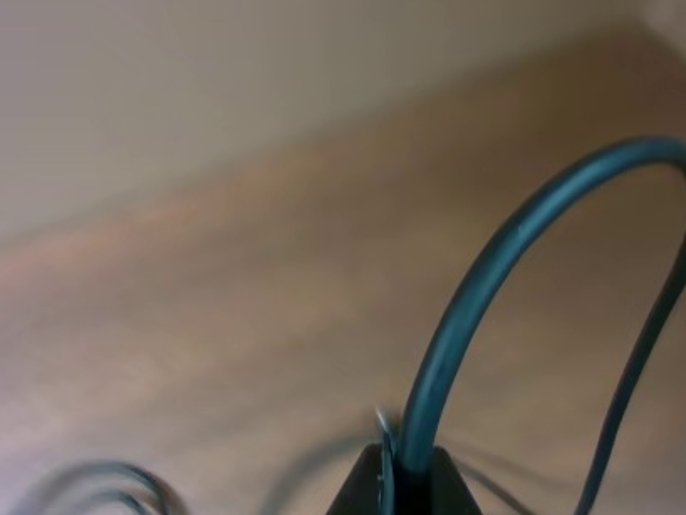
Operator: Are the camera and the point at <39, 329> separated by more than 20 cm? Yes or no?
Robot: Yes
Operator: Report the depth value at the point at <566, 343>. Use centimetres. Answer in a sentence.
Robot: Its depth is about 40.4 cm.
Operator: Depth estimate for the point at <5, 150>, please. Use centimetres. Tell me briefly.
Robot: Around 42.9 cm.
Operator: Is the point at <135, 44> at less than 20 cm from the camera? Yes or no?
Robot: No
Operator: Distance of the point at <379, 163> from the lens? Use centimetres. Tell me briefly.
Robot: 51.1 cm.
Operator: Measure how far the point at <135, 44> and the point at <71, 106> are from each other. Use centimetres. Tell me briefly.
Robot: Estimated: 6.7 cm.
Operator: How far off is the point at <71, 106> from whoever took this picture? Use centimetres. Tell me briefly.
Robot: Somewhere near 42.3 cm.
